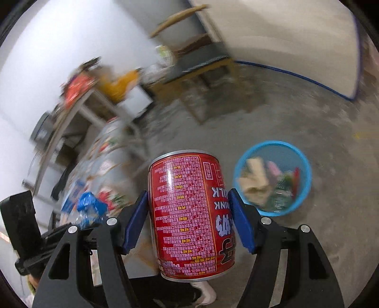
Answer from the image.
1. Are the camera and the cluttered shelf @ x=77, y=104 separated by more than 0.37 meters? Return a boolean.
true
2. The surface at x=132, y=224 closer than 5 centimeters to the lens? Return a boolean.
false
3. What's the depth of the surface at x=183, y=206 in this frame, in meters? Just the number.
0.087
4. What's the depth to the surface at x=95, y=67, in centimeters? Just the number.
136.6
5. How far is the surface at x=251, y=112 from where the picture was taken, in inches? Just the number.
32.4
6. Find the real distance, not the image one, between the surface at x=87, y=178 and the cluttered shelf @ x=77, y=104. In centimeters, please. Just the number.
52.3
